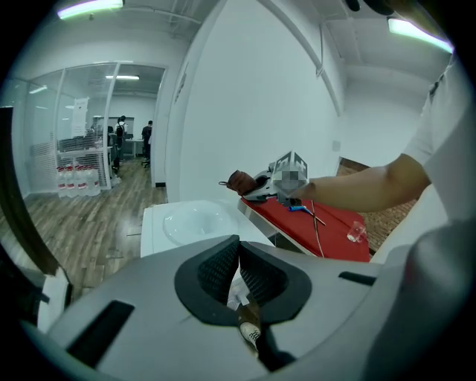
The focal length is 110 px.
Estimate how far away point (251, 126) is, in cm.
56.1
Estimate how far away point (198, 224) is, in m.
0.256
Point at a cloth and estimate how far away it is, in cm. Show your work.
Position in the image: (238, 181)
Opposite edges: (230, 176), (252, 190)
Apparent size = sqrt((252 - 230)**2 + (190 - 176)**2) = 26 px
Physical size ~ 7.7 cm
Depth = focal length * physical size / apparent size = 110 * 7.7 / 26 = 32.6 cm
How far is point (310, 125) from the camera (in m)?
0.908
